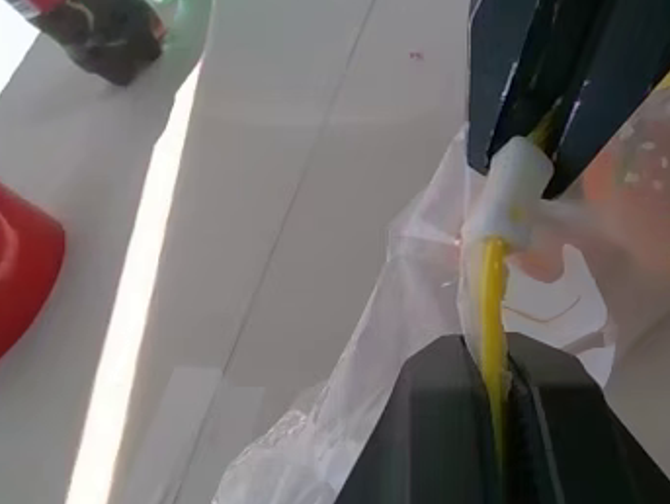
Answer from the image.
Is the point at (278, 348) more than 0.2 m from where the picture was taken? yes
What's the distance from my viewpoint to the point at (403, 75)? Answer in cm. 35.2 cm
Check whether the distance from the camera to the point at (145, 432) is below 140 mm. no
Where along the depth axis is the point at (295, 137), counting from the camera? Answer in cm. 37.8 cm
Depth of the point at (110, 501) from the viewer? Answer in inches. 12.4 in
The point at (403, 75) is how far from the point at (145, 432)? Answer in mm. 192 mm
